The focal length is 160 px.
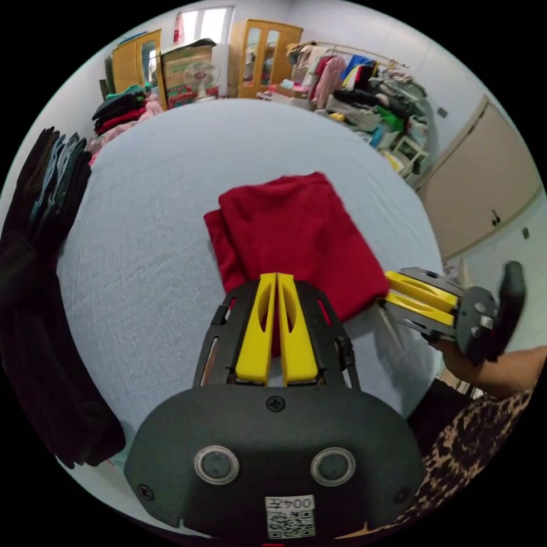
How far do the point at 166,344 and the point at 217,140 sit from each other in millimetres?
430

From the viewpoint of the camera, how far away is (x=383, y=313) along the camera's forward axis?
0.206 m

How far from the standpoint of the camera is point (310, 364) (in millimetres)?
65

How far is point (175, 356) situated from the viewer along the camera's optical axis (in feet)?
0.500

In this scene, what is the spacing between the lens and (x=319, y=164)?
29.6 centimetres

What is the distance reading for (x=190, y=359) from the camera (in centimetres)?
15.5

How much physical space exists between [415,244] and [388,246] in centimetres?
10.6

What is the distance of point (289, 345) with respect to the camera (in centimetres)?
7.3

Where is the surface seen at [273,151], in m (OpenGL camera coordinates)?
(-0.003, 0.280, -0.289)

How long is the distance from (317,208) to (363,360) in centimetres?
22.4

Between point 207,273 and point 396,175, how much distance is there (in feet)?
2.041

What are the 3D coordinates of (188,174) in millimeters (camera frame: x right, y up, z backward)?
(-161, 195, -238)

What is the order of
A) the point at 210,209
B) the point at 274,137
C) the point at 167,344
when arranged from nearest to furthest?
the point at 167,344, the point at 210,209, the point at 274,137

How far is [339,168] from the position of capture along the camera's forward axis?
306mm

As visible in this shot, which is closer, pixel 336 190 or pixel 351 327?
pixel 351 327

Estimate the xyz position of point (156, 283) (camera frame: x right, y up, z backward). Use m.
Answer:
(-0.153, -0.006, -0.174)

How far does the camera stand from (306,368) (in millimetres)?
63

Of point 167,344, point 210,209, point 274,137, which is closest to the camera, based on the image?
point 167,344

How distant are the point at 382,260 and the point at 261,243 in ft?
0.678

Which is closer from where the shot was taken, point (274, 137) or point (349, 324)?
point (349, 324)

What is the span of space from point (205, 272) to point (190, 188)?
0.163 meters

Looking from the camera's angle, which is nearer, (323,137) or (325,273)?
(325,273)

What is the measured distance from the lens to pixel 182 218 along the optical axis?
0.208 metres
